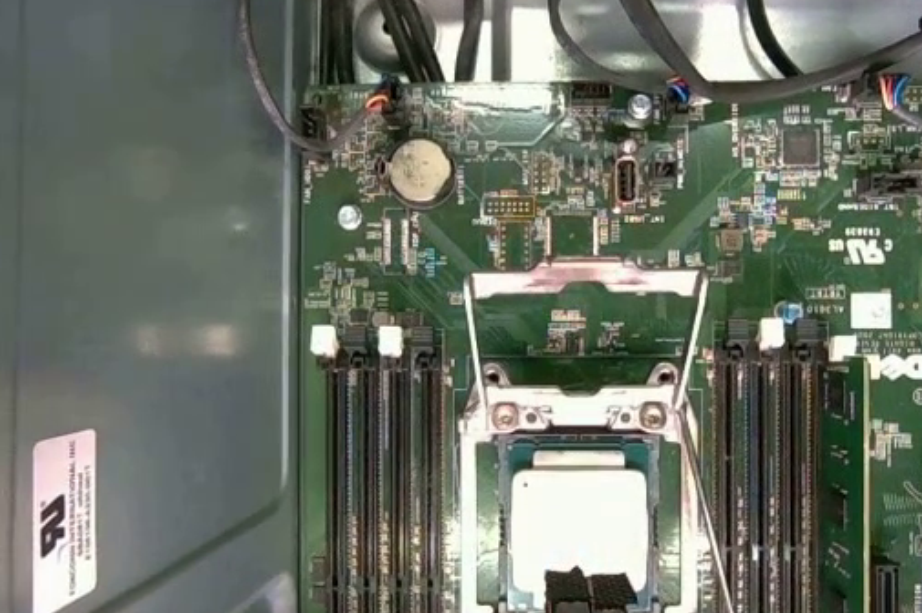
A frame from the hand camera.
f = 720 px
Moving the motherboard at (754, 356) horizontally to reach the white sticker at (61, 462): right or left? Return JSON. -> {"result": "left"}
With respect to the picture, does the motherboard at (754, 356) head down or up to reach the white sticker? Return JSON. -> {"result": "down"}
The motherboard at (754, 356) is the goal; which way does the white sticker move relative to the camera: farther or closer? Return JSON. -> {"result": "farther"}
